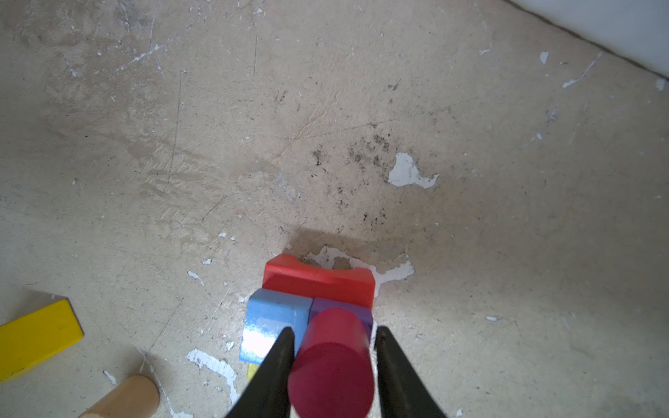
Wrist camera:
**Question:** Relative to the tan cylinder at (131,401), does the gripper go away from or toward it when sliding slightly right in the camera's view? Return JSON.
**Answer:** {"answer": "away from"}

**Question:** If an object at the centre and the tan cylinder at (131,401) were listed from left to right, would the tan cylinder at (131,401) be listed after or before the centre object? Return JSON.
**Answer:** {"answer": "before"}

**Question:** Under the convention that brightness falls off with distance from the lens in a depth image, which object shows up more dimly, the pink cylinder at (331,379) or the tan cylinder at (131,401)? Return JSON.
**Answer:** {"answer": "the tan cylinder"}

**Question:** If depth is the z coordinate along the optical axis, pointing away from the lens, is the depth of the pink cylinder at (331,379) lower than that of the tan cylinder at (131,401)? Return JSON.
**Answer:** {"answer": "yes"}

